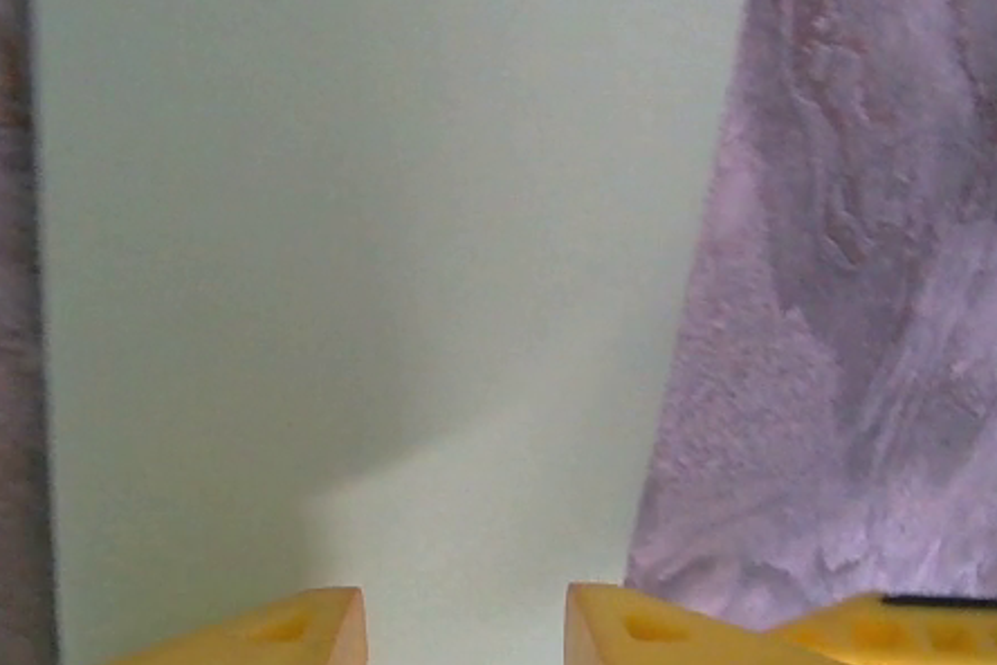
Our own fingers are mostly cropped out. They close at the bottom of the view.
1. you're the gripper. is the paper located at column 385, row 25 less than 3 cm from your fingertips? True or false?
False
